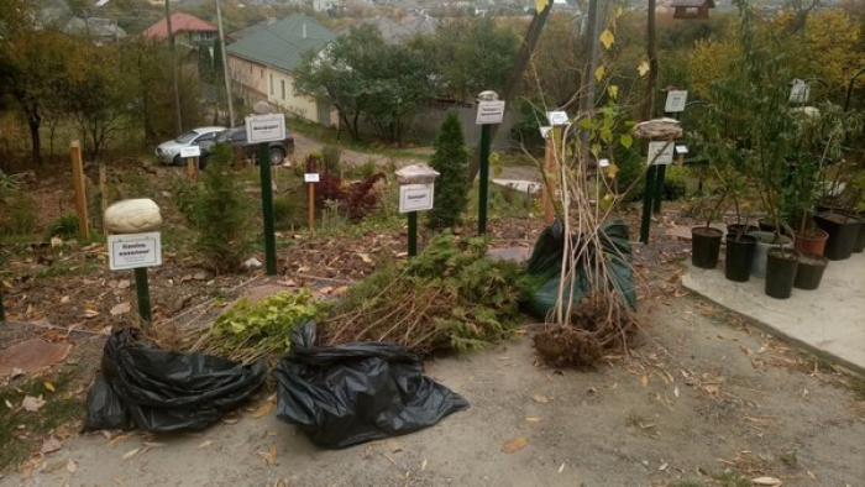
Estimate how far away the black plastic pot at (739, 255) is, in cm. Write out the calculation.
Edges: (742, 234), (739, 282)
Real size ≈ 35.0 cm
Size in the image = sqrt((742 - 739)^2 + (282 - 234)^2) = 48 px
Focal length ≈ 670 px
Distance from the camera = focal length * real size / size in the image = 670 * 35.0 / 48 = 488.5 cm
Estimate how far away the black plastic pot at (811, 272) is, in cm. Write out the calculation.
Edges: (814, 255), (808, 290)
Real size ≈ 25.4 cm
Size in the image = sqrt((814 - 808)^2 + (290 - 255)^2) = 36 px
Distance from the camera = focal length * real size / size in the image = 670 * 25.4 / 36 = 472.7 cm
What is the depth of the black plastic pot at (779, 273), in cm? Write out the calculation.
Edges: (783, 247), (778, 299)
Real size ≈ 35.8 cm
Size in the image = sqrt((783 - 778)^2 + (299 - 247)^2) = 52 px
Distance from the camera = focal length * real size / size in the image = 670 * 35.8 / 52 = 461.3 cm
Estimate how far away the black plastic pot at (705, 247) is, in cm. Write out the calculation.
Edges: (707, 226), (707, 269)
Real size ≈ 33.5 cm
Size in the image = 269 - 226 = 43 px
Distance from the camera = focal length * real size / size in the image = 670 * 33.5 / 43 = 522.0 cm
